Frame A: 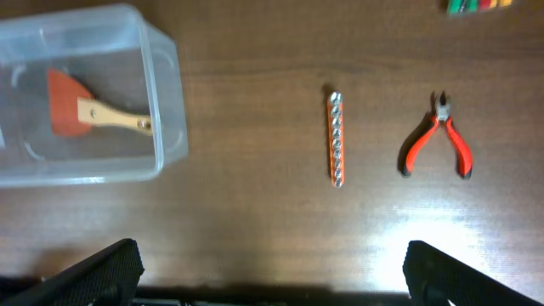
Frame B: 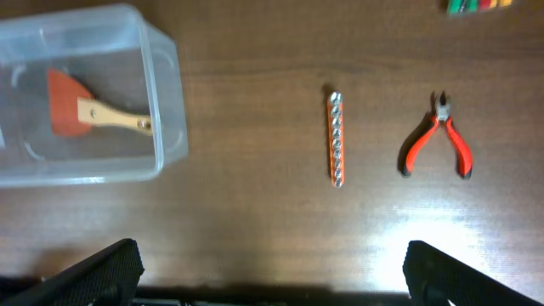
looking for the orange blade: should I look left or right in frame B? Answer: Left
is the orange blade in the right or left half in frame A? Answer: Left
